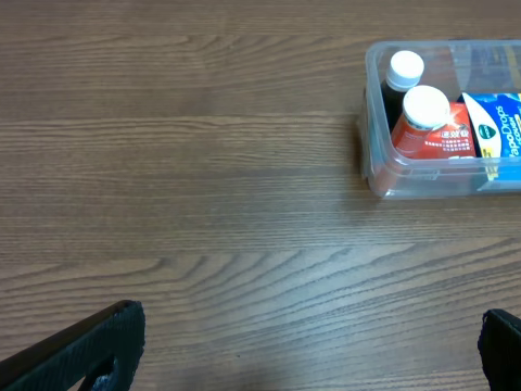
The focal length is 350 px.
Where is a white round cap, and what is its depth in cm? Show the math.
Location: (407, 65)
Edge pixels: (400, 90), (410, 51)
Span in the image = √((410 - 400)² + (90 - 51)²) = 40 px
Physical span ≈ 3.4 cm
Depth = focal length × physical span / span in the image = 350 × 3.4 / 40 = 29.8 cm
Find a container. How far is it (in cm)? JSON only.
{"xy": [469, 65], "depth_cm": 36.4}
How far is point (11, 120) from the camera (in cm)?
37.7
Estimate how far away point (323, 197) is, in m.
0.373
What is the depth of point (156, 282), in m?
0.327
